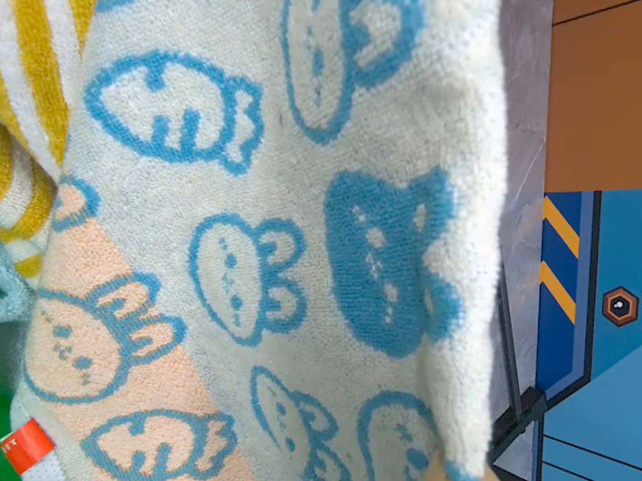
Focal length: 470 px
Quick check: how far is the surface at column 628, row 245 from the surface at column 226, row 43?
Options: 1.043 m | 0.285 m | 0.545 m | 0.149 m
0.545 m

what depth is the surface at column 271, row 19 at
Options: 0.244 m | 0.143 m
0.143 m

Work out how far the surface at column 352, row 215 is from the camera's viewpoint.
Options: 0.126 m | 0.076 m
0.126 m

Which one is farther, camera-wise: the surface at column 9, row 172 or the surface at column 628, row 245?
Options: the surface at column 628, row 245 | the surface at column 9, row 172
the surface at column 628, row 245

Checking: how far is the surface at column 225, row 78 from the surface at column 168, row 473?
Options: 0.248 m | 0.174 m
0.174 m

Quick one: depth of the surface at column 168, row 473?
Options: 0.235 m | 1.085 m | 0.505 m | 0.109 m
0.235 m

